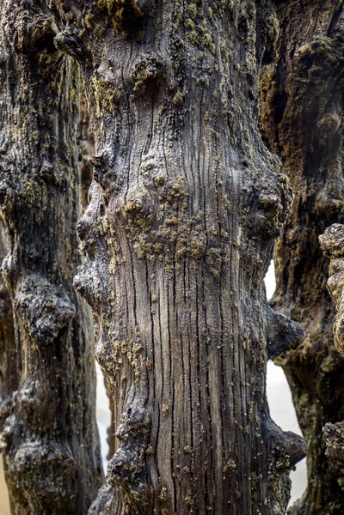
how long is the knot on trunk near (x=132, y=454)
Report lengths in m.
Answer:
around 0.16 meters
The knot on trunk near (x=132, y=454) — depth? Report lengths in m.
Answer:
around 1.49 meters
